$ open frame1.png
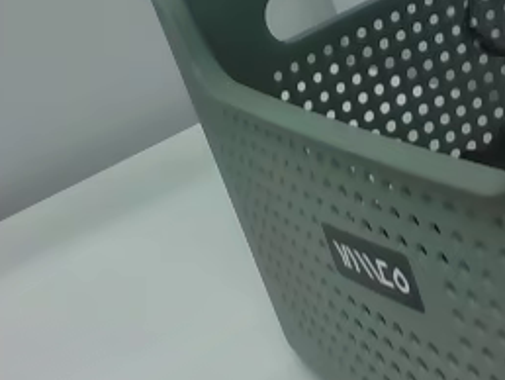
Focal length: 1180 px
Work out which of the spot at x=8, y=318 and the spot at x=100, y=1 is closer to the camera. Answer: the spot at x=8, y=318
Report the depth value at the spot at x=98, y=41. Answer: 35 inches
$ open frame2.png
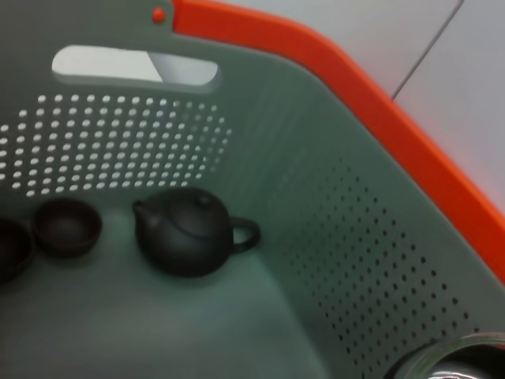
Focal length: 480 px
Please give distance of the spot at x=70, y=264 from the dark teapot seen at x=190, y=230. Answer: 4 inches
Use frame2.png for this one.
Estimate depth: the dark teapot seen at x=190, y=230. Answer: 14 inches
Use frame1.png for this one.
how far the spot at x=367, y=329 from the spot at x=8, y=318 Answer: 13 inches
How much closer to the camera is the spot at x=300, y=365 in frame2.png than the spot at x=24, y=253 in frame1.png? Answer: 16 inches
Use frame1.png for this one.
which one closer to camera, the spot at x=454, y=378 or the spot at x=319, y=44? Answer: the spot at x=454, y=378
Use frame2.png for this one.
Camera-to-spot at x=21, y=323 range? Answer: 12 inches
